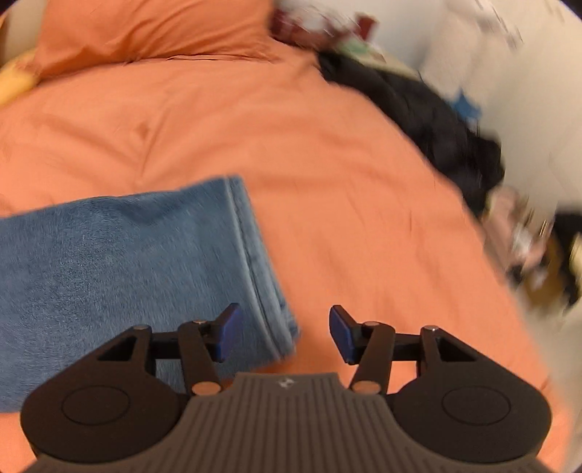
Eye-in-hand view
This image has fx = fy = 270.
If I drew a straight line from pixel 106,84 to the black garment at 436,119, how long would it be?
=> Somewhere around 80.9 centimeters.
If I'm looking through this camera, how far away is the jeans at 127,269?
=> About 21.7 centimeters.
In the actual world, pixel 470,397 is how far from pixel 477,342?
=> The distance is about 27.4 centimeters.
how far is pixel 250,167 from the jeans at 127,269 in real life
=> They're about 17.8 centimeters apart.
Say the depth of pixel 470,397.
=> The depth is 4.6 centimeters.
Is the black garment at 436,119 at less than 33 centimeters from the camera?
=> no
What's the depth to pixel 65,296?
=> 18.7 centimeters from the camera.
